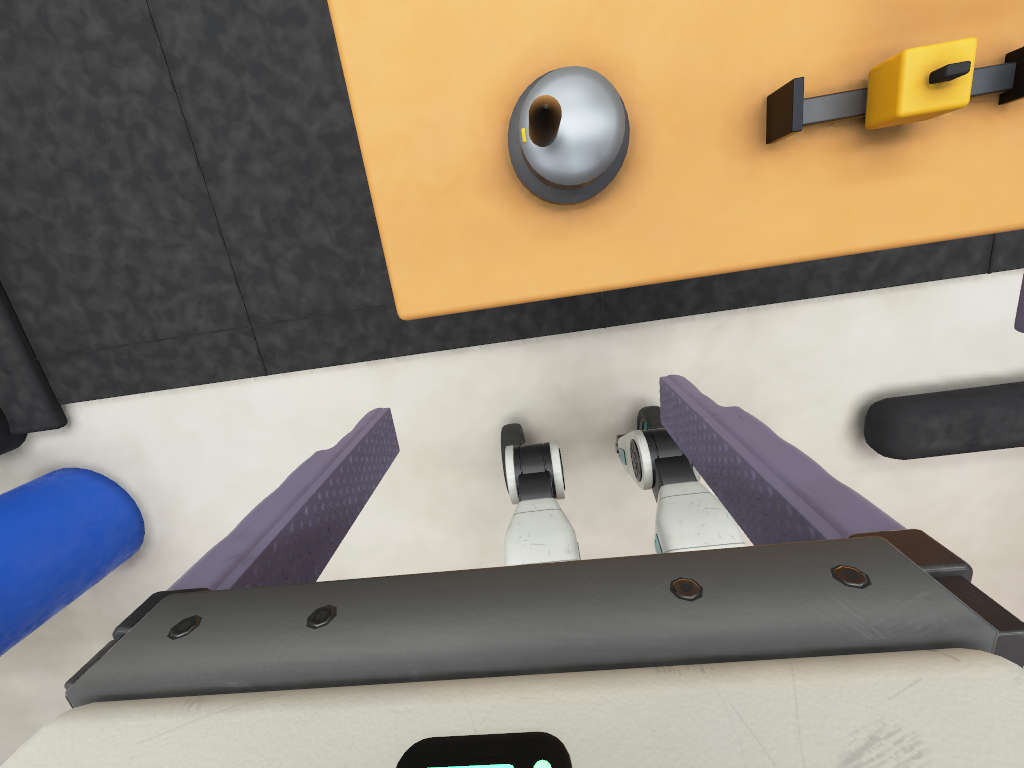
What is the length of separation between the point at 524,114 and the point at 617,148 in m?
0.07

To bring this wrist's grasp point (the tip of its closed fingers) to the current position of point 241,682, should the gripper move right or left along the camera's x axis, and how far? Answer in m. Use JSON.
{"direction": "left", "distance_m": 0.045}

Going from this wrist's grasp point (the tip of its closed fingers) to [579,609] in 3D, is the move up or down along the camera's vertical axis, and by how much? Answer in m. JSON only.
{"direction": "down", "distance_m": 0.019}

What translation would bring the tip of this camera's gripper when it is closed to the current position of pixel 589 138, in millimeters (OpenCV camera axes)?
(52, -199, 112)

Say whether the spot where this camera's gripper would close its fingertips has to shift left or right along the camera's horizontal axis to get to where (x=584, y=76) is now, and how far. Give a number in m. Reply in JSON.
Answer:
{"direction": "right", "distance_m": 0.046}

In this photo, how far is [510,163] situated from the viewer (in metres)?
0.37

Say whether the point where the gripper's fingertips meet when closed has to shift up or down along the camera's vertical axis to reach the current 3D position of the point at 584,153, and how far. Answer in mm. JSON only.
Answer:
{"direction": "up", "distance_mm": 189}

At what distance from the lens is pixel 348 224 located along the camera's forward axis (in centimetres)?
114.1

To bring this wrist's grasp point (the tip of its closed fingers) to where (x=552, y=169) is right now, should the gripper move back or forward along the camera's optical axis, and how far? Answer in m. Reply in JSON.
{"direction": "forward", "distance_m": 0.120}

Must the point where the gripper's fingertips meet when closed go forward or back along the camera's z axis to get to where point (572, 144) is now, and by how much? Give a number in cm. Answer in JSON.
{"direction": "forward", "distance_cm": 11.4}

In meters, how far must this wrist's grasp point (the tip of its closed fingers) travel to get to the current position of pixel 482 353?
1.04

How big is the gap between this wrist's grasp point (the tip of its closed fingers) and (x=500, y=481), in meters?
1.19

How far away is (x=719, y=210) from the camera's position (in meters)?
0.38

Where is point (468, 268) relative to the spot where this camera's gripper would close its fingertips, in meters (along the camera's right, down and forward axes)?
(-0.047, -0.123, 0.191)

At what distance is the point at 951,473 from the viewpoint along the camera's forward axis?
1296 millimetres

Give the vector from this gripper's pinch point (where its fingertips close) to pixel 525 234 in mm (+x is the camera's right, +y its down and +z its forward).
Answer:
(6, -151, 180)

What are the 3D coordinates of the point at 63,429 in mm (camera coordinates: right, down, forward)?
(-1430, 145, 1361)

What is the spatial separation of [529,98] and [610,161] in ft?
0.25

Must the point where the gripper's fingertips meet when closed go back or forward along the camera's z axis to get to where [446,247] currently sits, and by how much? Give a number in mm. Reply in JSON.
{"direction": "forward", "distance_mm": 186}

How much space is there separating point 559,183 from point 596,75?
2.98 inches
